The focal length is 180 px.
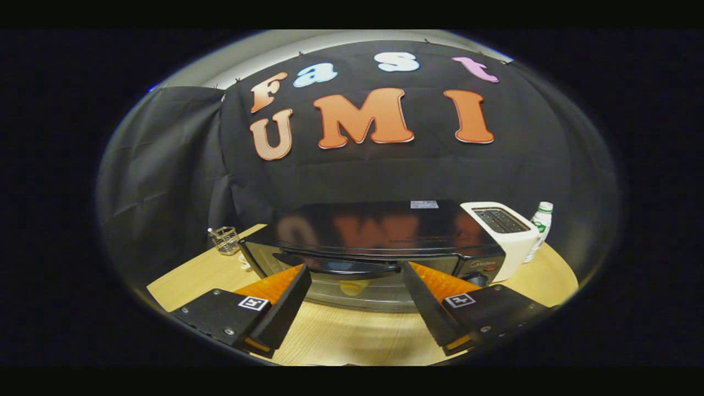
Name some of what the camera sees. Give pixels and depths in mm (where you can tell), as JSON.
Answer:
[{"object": "pale wooden desk", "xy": [341, 336], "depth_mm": 217}, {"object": "shut black glass-fronted toaster oven", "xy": [363, 242]}]

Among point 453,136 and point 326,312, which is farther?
point 453,136

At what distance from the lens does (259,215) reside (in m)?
0.993

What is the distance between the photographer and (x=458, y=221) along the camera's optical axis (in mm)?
232

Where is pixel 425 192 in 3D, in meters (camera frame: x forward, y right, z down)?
(0.706, 0.281, -0.062)

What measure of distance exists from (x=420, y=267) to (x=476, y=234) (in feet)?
0.377

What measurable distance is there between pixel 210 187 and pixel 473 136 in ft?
4.476

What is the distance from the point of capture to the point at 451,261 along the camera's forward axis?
0.154 m

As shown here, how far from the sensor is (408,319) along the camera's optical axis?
0.757ft

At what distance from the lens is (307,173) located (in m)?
0.815

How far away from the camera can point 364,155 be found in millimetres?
715

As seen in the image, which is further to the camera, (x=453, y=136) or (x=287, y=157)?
(x=287, y=157)

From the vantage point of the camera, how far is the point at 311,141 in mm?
746

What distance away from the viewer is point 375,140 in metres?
0.680

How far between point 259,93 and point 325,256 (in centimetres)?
106.1

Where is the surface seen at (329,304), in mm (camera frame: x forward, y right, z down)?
(282, -52, 209)

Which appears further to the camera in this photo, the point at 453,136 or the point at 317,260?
the point at 453,136

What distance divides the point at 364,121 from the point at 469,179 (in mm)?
507
